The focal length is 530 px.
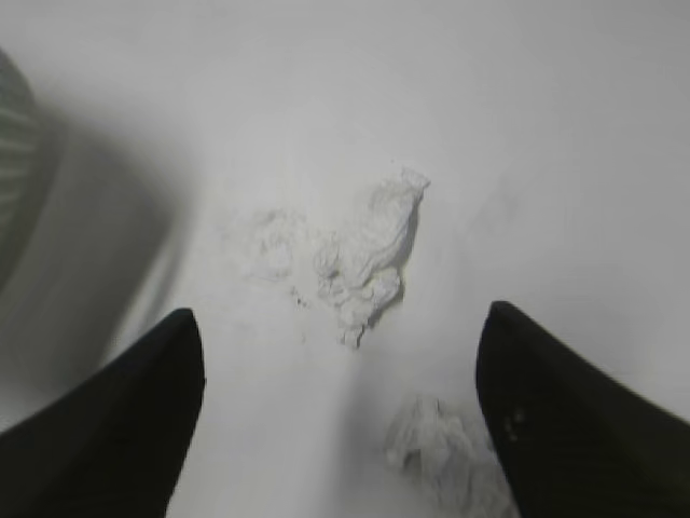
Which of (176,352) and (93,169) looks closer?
(176,352)

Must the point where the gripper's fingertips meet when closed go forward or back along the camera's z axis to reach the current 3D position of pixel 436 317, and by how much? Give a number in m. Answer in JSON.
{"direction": "forward", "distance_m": 0.125}

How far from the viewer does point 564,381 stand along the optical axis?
86mm

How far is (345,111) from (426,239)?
0.08 meters

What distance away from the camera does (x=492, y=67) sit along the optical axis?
26.5 centimetres

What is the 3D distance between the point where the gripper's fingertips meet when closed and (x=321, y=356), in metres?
0.13

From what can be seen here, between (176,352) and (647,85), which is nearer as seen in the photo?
(176,352)

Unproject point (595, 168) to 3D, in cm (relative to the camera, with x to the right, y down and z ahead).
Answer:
(11.8, -3.3, 25.3)

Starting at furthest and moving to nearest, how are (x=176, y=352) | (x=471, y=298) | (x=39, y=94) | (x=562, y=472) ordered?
(x=39, y=94) > (x=471, y=298) > (x=176, y=352) > (x=562, y=472)

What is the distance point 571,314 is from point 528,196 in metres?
0.06

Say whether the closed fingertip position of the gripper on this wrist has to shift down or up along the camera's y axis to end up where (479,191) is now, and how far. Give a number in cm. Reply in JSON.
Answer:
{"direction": "up", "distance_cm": 4.8}

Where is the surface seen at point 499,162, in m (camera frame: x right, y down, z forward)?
(0.074, -0.037, 0.257)

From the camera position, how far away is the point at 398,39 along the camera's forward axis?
27.1 cm

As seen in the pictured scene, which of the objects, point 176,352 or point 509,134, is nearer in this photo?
point 176,352

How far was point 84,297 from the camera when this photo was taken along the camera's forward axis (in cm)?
25.9

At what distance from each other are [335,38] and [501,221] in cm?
12.6

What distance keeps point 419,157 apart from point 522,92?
0.196 ft

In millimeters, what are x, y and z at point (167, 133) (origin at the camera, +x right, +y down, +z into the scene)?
(-91, -54, 271)

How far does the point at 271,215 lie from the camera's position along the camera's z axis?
0.852 feet

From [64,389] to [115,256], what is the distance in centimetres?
6.6

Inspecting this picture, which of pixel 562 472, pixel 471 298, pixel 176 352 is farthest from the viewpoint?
pixel 471 298

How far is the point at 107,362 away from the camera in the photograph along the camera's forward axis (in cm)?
25.3

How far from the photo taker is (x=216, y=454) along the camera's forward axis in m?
0.24

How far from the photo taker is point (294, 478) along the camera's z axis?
9.37 inches

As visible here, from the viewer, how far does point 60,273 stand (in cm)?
26.1

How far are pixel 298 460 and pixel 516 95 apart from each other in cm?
20.2

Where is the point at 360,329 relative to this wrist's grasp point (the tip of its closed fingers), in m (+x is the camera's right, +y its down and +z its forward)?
(0.007, 0.017, 0.126)
